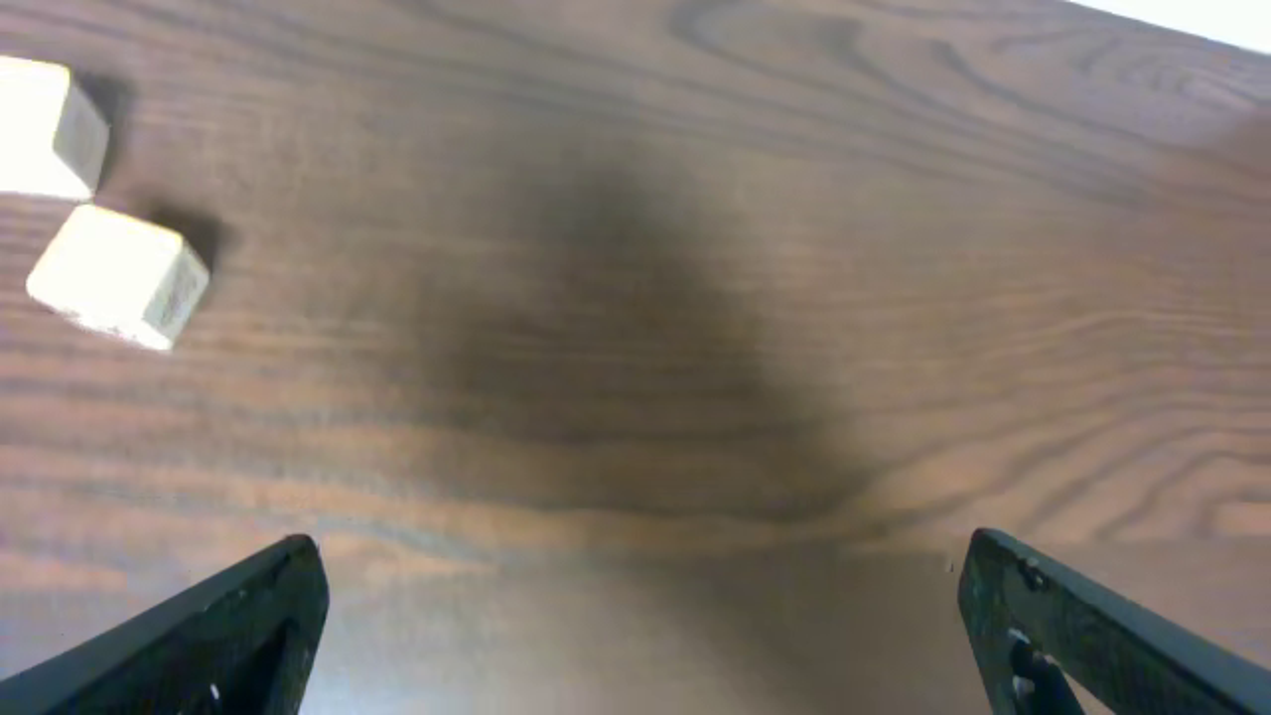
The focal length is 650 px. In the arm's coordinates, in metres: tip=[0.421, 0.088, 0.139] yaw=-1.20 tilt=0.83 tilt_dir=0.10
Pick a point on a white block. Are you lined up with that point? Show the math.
White block: at (122, 275)
Where the gripper would land if lowered straight down: (515, 595)
Offset right in the image ≈ -0.130 m
Offset up in the image ≈ 0.089 m
Image right, in the arm's axes = (cos(yaw), sin(yaw)) = (cos(-1.20), sin(-1.20)) = (0.362, -0.932)
Image up, in the arm's axes = (-sin(yaw), cos(yaw)) = (0.932, 0.362)
Move = offset right × image right + offset up × image up = -0.130 × (0.362, -0.932) + 0.089 × (0.932, 0.362) = (0.036, 0.153) m
New position = tip + move = (0.421, 0.088) + (0.036, 0.153) = (0.457, 0.241) m
Length of the move = √(0.036² + 0.153²) = 0.157 m
Lined up (within 0.02 m)? 0.157 ≥ 0.02, so no
